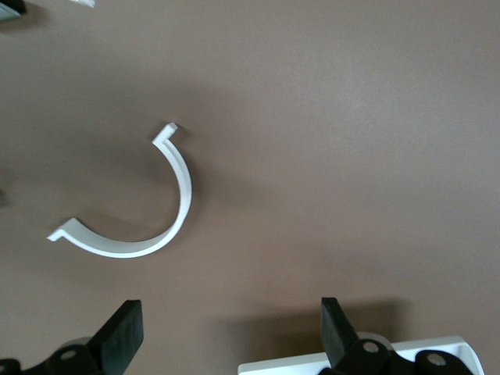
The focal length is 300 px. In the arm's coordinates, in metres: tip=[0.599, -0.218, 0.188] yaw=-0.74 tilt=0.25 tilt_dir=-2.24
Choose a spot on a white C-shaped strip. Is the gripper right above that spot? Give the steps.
White C-shaped strip: pixel (73, 230)
Going straight down, the gripper lands at: (239, 187)
Error right in the picture ≈ -0.196 m
Error up in the picture ≈ -0.043 m
Picture right, in the arm's axes = (cos(yaw), sin(yaw)) = (cos(-0.74), sin(-0.74)) = (0.738, -0.674)
Picture up, in the arm's axes = (-sin(yaw), cos(yaw)) = (0.674, 0.738)
Move = error right × picture right + error up × picture up = -0.196 × (0.738, -0.674) + (-0.043) × (0.674, 0.738) = (-0.174, 0.100) m
New position = tip + move = (0.599, -0.218) + (-0.174, 0.100) = (0.425, -0.118) m
Distance to move = √((-0.174)² + 0.100²) = 0.201 m
Lined up (within 0.02 m)? 0.201 ≥ 0.02, so no
